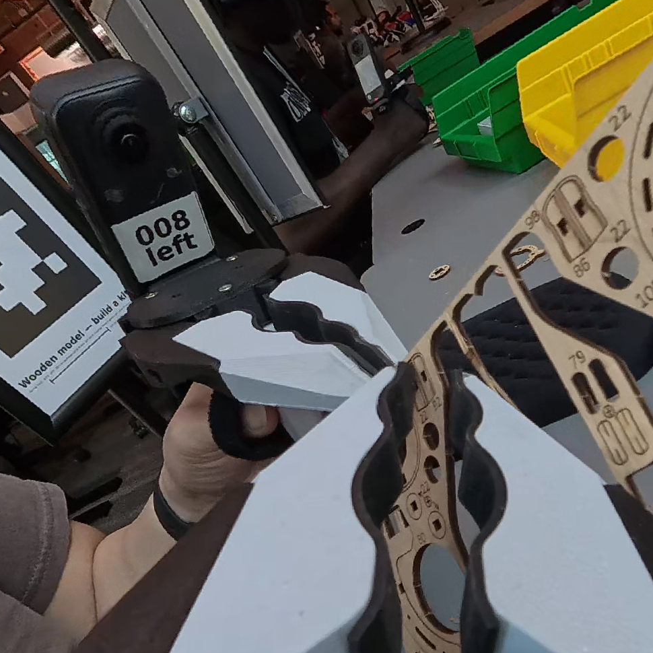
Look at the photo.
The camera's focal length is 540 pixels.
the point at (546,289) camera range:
0.360 m
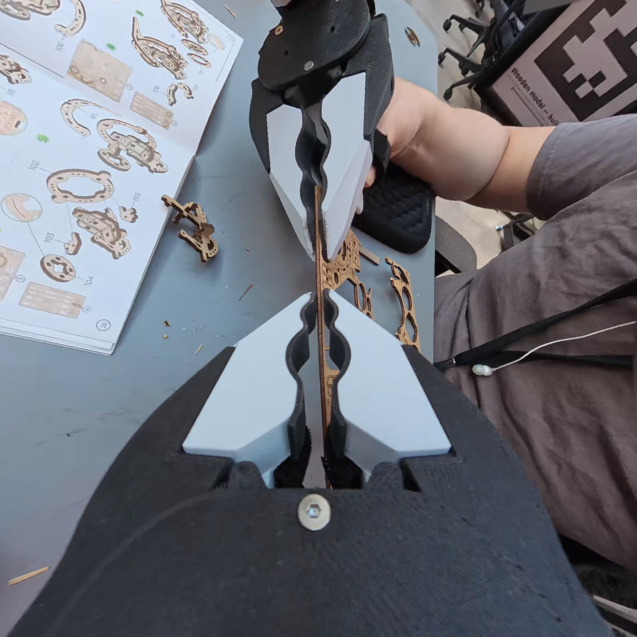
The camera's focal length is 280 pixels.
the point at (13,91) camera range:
0.150 m
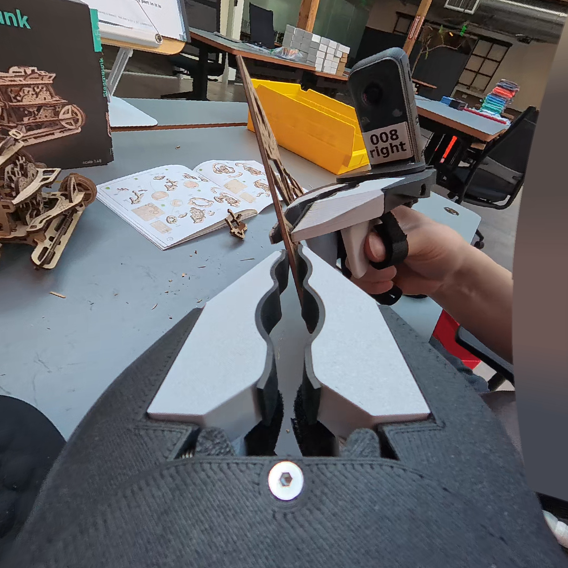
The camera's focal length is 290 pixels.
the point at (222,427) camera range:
0.067 m
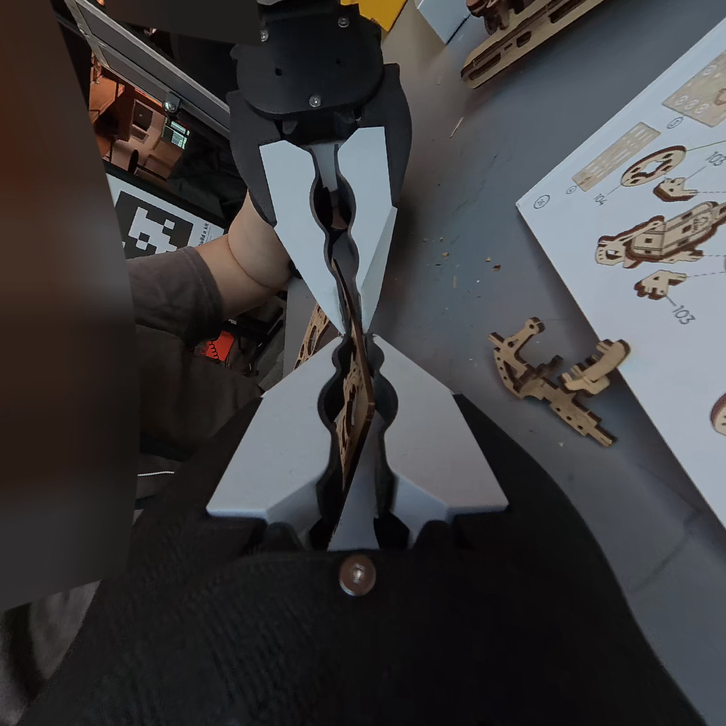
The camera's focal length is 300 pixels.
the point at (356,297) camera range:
0.153 m
